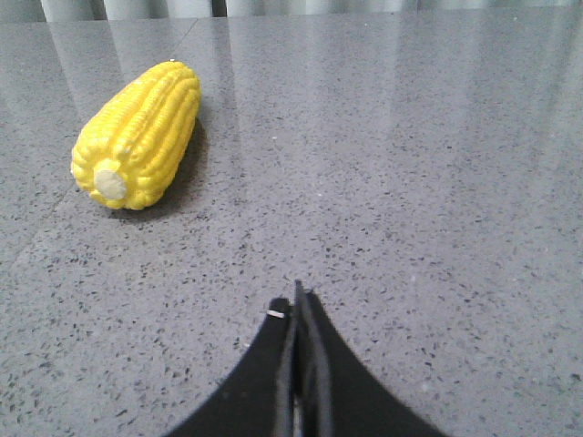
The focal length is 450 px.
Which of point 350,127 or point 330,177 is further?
point 350,127

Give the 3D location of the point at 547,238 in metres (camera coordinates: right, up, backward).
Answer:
(0.125, -0.015, -0.218)

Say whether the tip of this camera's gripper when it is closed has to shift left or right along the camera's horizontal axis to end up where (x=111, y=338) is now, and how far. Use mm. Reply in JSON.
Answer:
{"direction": "left", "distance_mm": 72}

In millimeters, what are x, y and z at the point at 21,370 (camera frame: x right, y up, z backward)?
(-98, -60, -167)

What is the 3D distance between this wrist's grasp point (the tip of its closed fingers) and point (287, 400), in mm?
46

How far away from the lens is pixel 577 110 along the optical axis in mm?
340

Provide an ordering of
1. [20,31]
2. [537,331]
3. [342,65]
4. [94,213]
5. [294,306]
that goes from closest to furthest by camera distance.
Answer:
1. [294,306]
2. [537,331]
3. [94,213]
4. [342,65]
5. [20,31]

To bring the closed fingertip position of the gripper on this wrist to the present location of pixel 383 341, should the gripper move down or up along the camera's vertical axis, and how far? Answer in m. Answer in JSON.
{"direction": "down", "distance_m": 0.019}

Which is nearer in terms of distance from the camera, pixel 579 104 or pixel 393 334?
pixel 393 334

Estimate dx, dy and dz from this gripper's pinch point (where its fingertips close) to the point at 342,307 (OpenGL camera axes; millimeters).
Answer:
(19, -9, -70)

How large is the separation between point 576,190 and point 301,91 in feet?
0.74

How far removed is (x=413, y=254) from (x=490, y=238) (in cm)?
4.1

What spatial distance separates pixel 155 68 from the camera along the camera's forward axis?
319 mm

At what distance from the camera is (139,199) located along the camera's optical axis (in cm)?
23.1

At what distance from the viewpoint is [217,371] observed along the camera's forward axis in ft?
0.54

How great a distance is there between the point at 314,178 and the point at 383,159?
5.0 centimetres

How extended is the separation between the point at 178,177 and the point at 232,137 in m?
0.06

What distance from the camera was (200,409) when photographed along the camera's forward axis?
68 millimetres

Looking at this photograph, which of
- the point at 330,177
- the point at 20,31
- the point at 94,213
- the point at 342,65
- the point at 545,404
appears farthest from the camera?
the point at 20,31

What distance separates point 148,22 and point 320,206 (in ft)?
1.69

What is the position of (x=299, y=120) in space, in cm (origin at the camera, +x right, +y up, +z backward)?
(0.8, 6.7, -34.4)

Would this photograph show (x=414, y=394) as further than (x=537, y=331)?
No

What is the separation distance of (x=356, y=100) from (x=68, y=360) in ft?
0.94

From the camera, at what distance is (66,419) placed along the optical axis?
0.15m

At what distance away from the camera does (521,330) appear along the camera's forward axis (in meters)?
0.17

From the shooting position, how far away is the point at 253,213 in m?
0.24

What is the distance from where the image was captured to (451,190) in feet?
0.84
